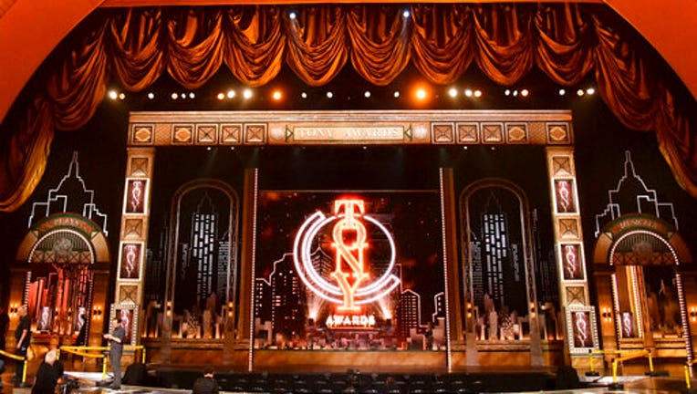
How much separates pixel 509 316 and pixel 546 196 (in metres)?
2.70

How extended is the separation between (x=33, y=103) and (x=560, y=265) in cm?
1077

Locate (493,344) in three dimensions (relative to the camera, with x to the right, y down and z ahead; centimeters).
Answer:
(300, 305, 1264)

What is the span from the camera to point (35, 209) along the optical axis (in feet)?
41.3

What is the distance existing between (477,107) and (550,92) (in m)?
1.59

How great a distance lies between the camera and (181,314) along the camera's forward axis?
1289 centimetres

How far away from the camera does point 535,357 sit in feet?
41.0

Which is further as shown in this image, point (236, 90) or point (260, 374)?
point (236, 90)

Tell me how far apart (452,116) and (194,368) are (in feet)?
23.7

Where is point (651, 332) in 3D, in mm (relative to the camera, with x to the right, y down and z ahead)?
(6331, 2828, 12734)

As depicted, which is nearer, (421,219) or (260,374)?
(260,374)

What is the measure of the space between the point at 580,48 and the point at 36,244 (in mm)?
11265

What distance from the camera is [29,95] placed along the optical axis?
36.2ft

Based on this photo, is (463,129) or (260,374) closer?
(260,374)

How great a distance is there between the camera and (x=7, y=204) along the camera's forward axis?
11.4 meters

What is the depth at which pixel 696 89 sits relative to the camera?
9.89 metres

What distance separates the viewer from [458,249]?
42.9ft

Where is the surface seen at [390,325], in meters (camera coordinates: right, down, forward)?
(0.89, 2.70, 12.84)

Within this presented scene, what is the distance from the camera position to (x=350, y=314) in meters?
12.9

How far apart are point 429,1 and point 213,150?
562 centimetres

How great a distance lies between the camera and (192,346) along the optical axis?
12.7 m
